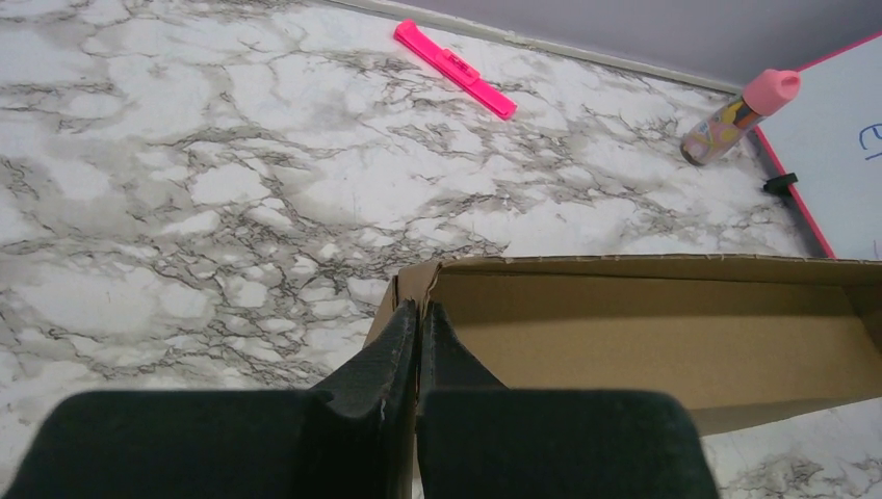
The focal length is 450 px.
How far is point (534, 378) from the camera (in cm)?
18.7
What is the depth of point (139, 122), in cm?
36.8
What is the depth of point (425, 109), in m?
0.47
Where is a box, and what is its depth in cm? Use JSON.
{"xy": [740, 332], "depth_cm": 21.6}
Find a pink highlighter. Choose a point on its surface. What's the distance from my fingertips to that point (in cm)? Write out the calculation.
Where the fingertips would meet: pixel (423, 312), depth ≈ 14.9 cm
Pink highlighter: pixel (448, 62), depth ≈ 49.5 cm
Forward = object depth − fingertip depth = 49.5 − 14.9 = 34.6 cm
Right of the fingertips ≈ 1.1 cm
Down from the fingertips ≈ -23.0 cm
Distance = √(forward² + right² + down²) = √(34.6² + 1.1² + (-23.0)²) = 41.6 cm
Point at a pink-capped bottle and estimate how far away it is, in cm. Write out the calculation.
Position in the image: (767, 94)
Edges: (730, 100), (751, 128)
Size in the image = √((751 − 730)² + (128 − 100)²) = 35 px
Real size ≈ 4.0 cm
Distance from the camera = focal length × real size ÷ size in the image = 450 × 4.0 ÷ 35 = 51.4 cm
